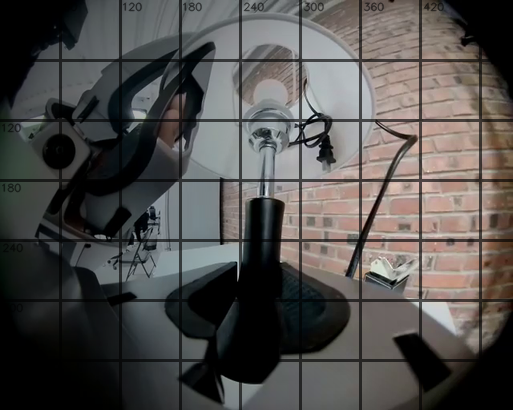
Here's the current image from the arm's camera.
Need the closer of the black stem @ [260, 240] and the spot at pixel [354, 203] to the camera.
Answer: black stem @ [260, 240]
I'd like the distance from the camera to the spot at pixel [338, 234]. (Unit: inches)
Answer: 16.0
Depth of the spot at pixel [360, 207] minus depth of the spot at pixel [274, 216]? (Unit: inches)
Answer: 9.5
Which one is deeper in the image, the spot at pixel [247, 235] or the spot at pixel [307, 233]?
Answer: spot at pixel [307, 233]
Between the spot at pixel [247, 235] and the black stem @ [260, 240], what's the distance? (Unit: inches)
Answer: 0.5
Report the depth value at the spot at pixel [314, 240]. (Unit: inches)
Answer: 19.2
